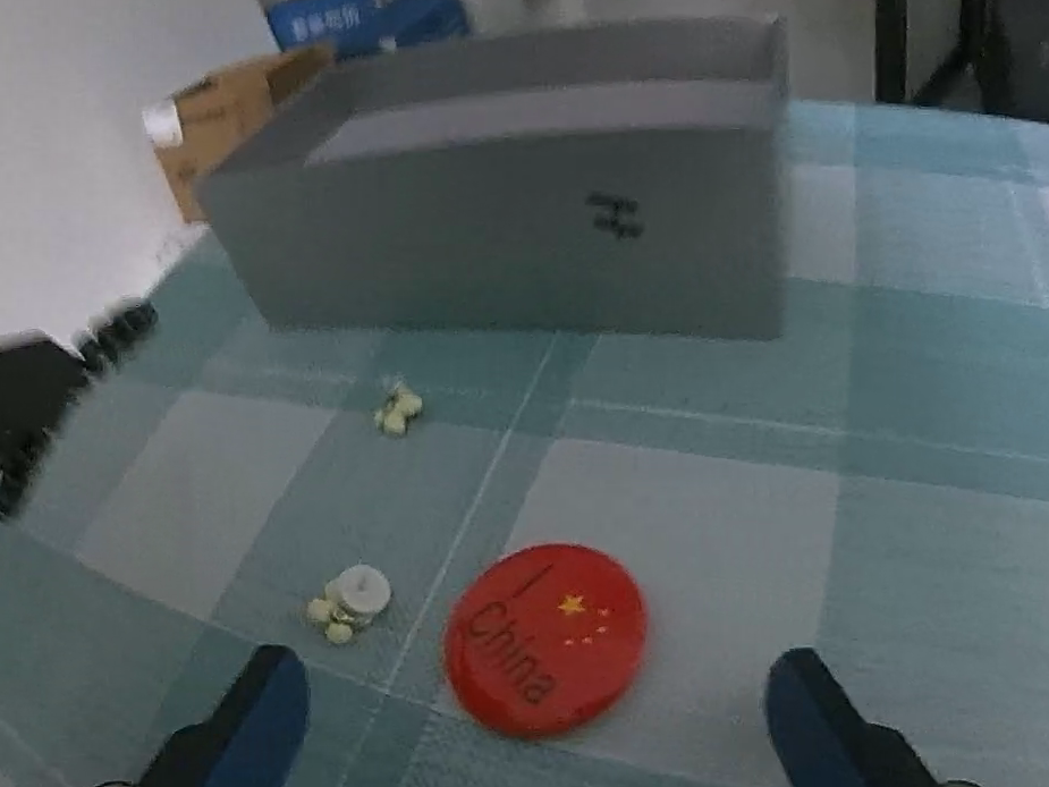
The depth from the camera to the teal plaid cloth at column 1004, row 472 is 5 in.
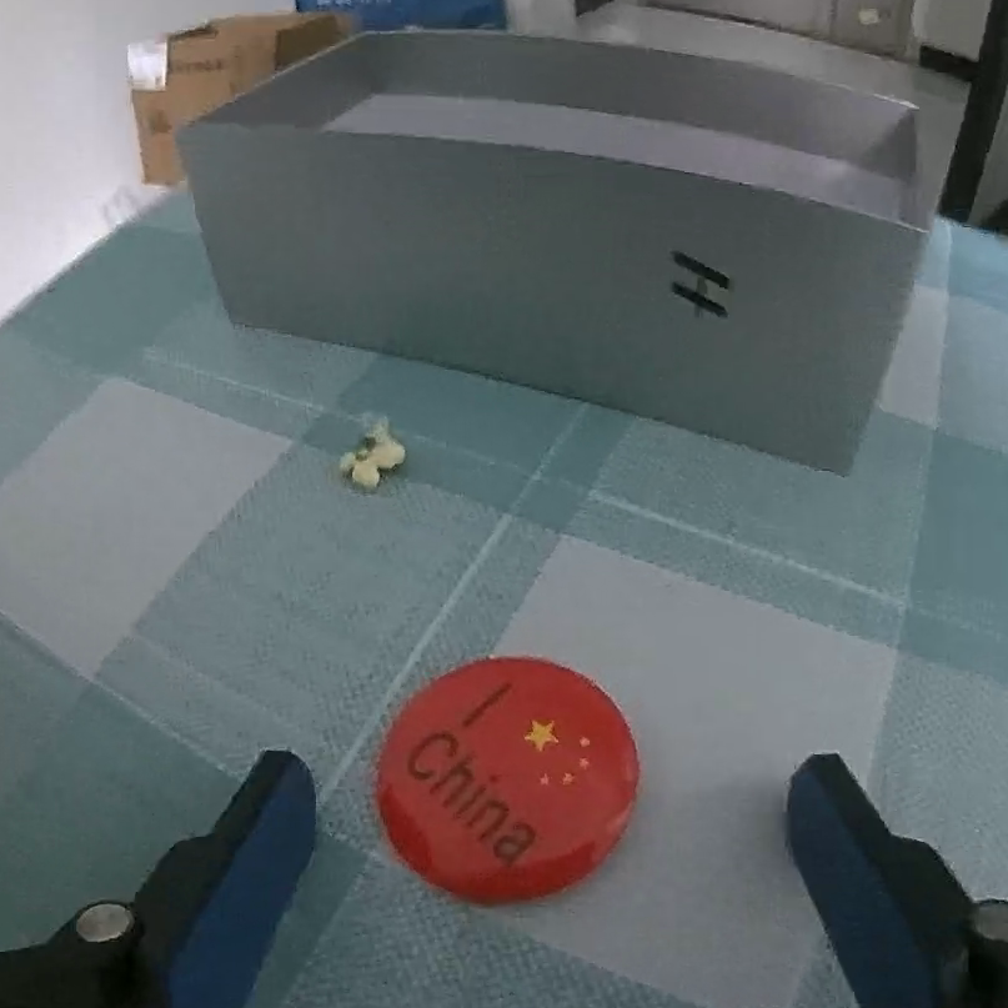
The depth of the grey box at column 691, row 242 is 5 in.
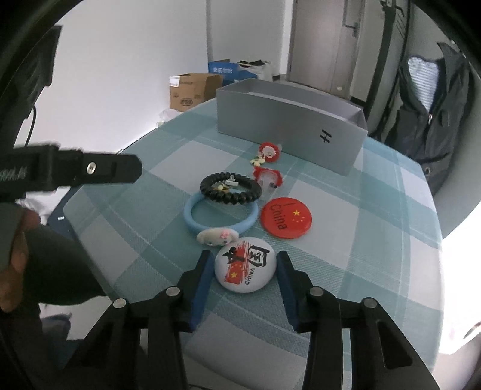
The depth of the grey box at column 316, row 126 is 7 in.
